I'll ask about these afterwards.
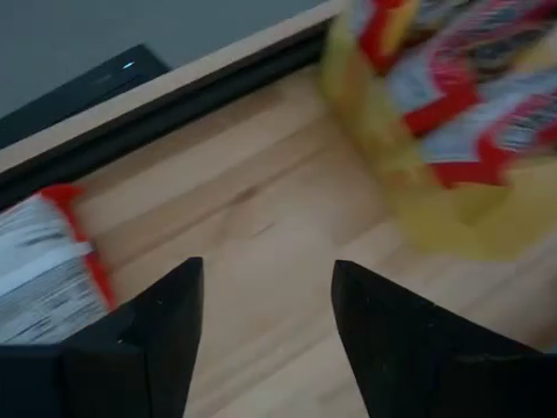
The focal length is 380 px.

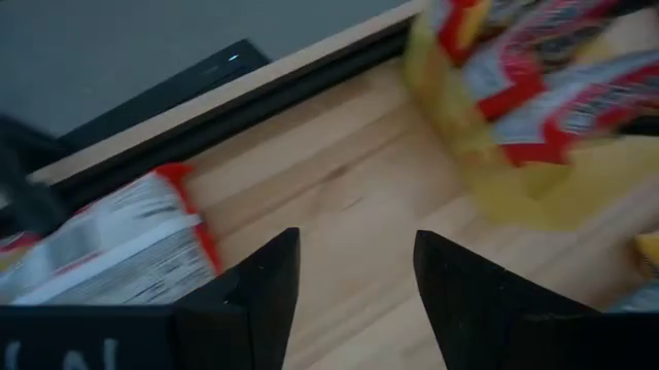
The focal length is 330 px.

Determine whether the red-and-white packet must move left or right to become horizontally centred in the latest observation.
left
